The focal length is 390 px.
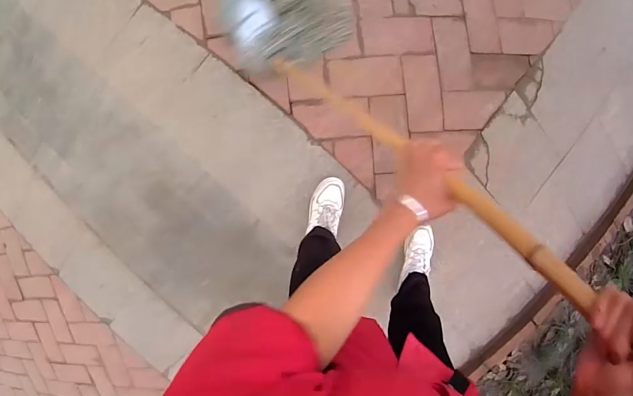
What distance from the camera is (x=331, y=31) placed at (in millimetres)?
1060

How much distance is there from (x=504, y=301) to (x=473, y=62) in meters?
0.849

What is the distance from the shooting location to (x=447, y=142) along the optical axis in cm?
116.2

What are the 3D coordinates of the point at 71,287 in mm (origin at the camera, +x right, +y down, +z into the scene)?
(-938, 366, 1287)

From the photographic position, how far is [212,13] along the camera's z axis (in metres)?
1.046

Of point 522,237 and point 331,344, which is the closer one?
point 522,237

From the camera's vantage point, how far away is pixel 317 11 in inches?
40.95

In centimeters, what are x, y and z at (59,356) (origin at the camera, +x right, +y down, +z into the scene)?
(-109.3, 73.5, 135.8)

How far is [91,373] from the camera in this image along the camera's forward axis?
4.479 ft

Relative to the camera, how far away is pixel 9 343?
53.10 inches

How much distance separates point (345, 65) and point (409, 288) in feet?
2.243

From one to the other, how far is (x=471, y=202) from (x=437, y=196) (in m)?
0.060

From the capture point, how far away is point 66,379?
4.554 ft

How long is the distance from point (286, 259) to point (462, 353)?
30.29 inches

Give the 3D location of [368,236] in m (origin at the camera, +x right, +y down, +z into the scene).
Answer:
(0.062, 0.044, 0.460)

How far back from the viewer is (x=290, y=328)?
33.1cm

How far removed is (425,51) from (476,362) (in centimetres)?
110.8

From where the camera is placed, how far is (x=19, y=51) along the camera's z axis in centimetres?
109.8

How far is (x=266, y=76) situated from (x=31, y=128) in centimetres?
92.0
